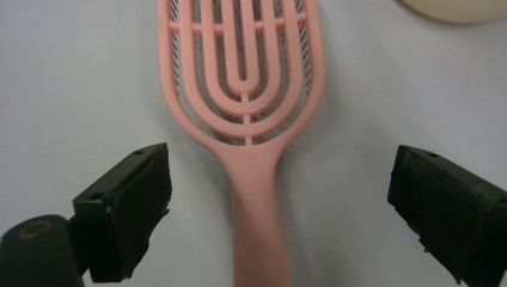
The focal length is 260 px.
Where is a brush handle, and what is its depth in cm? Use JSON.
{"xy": [261, 263], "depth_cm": 11.3}
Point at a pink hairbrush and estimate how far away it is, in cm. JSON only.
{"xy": [242, 50], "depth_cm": 12.0}
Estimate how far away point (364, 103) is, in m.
0.149
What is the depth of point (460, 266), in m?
0.064
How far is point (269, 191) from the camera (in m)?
0.119
